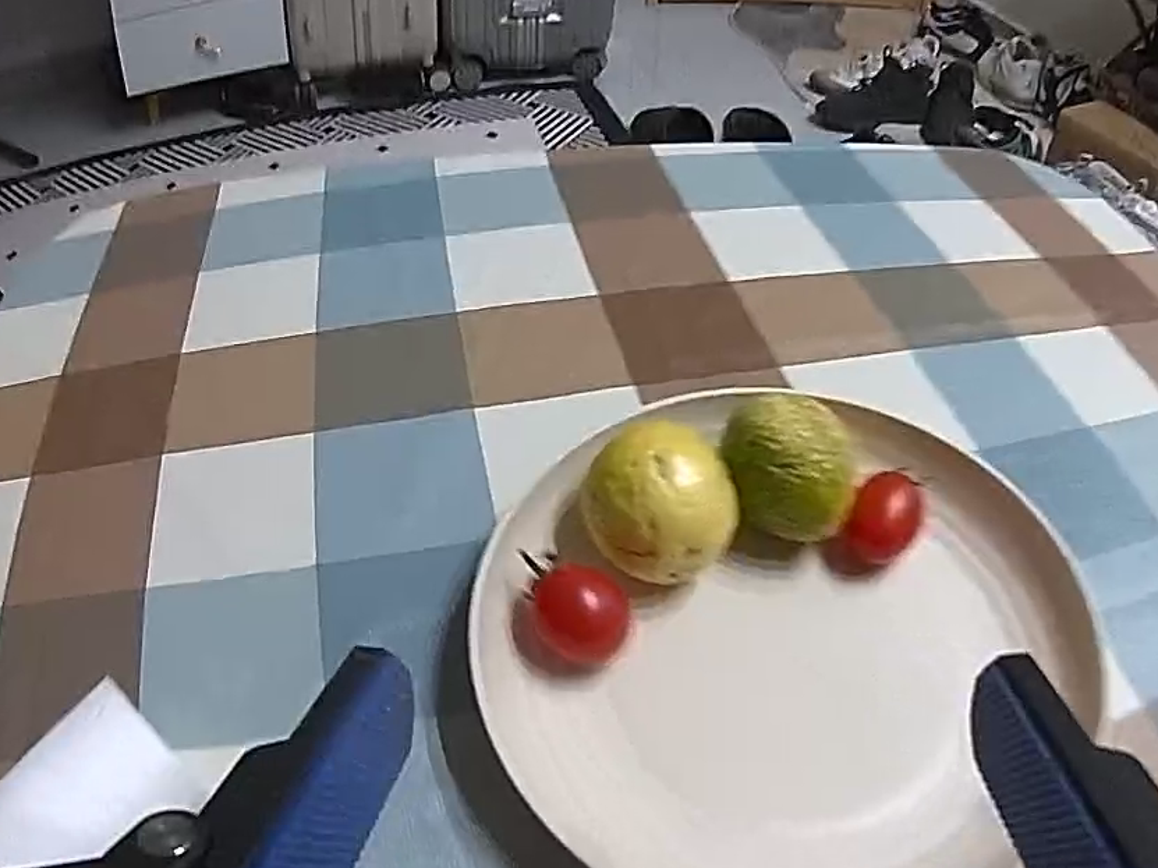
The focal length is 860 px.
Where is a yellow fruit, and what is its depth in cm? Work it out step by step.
Pixel: (657, 499)
Edges: (603, 446), (718, 561)
Span in the image = √((718 - 603)² + (561 - 446)²) = 163 px
Actual span ≈ 4.9 cm
Distance = focal length · actual span / span in the image = 860 · 4.9 / 163 = 25.9 cm
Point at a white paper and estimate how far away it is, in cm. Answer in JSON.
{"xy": [60, 782], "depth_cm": 16.3}
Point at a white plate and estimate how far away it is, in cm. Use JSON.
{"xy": [796, 808], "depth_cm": 22.9}
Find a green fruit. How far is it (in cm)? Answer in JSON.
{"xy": [789, 468], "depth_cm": 26.9}
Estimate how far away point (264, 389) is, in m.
0.33
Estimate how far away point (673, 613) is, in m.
0.27
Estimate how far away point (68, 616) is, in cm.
23.8
